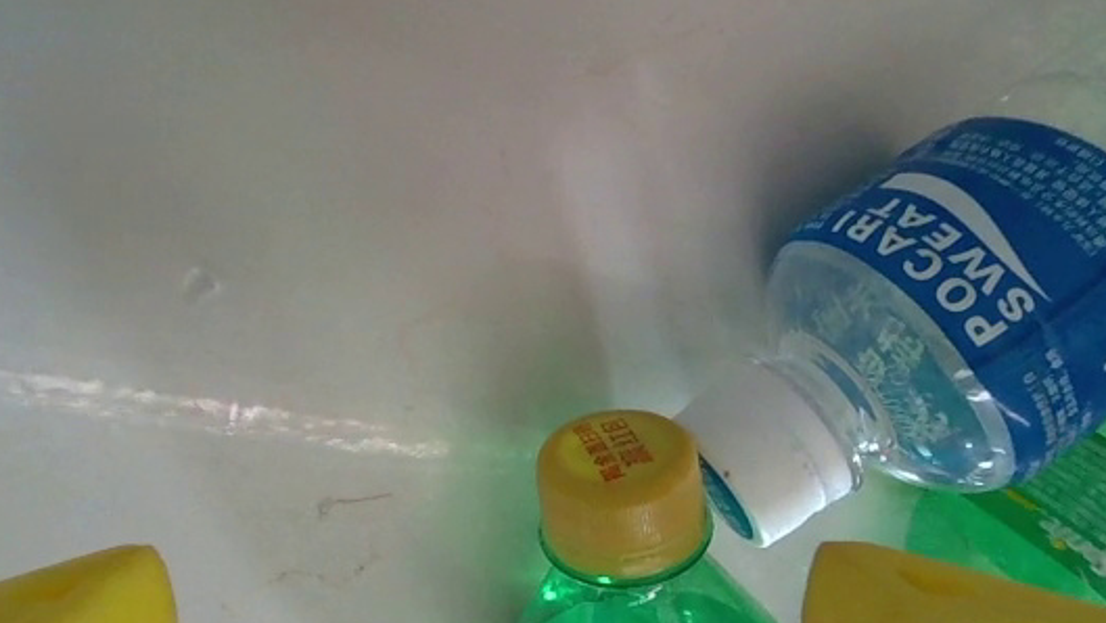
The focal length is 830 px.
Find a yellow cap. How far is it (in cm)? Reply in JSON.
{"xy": [619, 471], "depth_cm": 14.3}
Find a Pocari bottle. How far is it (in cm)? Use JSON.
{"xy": [958, 304], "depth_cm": 13.7}
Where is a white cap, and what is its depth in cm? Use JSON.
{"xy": [776, 465], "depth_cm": 14.7}
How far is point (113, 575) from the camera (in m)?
0.08
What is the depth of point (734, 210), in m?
0.18
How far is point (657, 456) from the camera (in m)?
0.14
